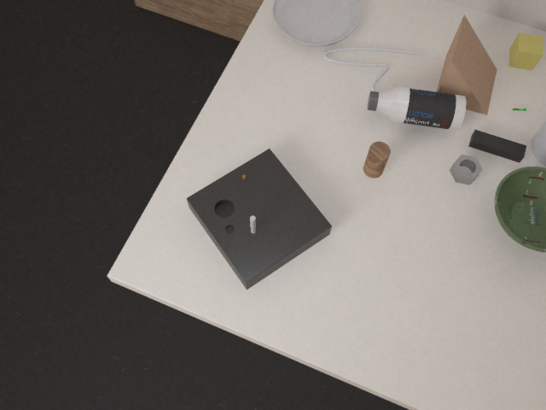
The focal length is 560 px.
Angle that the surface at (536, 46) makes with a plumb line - 90 deg
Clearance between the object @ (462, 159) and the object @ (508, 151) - 3 centimeters
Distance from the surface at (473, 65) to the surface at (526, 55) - 11 centimeters
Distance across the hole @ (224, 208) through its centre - 3 centimeters
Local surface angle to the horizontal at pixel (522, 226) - 0 deg
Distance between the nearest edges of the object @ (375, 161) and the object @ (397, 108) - 7 centimeters
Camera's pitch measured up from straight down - 25 deg
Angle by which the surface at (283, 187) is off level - 0 deg
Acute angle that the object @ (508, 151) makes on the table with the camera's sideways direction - 21 deg
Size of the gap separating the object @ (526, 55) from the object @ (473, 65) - 2 centimeters
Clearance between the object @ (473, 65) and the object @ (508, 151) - 5 centimeters
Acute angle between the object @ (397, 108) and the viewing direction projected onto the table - 82 deg
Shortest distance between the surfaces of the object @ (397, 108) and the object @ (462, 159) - 4 centimeters
